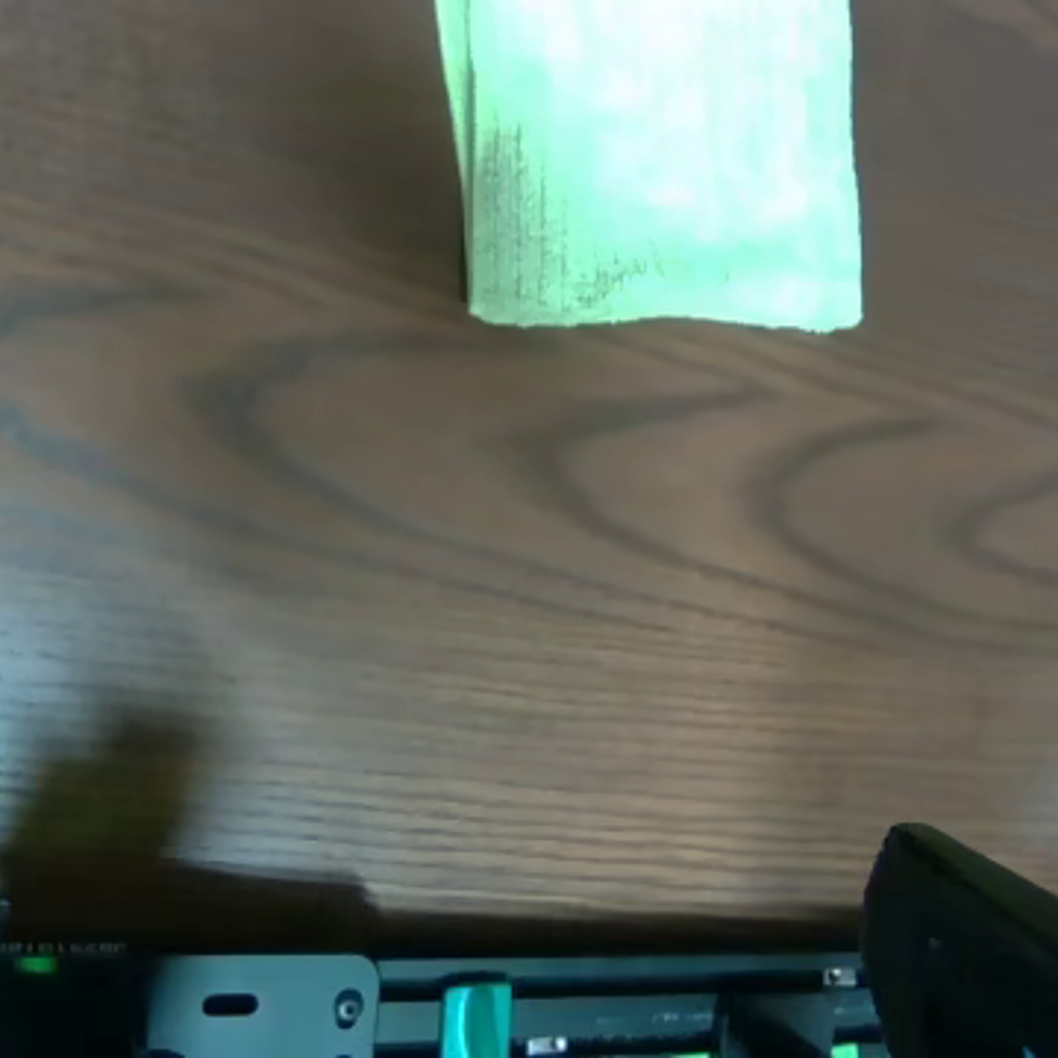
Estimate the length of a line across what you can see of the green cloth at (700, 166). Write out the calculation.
Real span ~ 15.0 cm
Endpoints: (459, 166), (853, 166)
Span in pixels = 853 - 459 = 394 px
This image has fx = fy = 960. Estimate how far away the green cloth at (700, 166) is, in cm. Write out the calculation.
Depth = focal length * real span / span in pixels = 960 * 15.0 / 394 = 36.5 cm
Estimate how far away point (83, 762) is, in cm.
29.6
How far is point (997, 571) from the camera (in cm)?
39.8
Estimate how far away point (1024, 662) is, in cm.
40.1
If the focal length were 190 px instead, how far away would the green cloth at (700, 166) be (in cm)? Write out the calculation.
Depth = focal length * real span / span in pixels = 190 * 15.0 / 394 = 7.2 cm
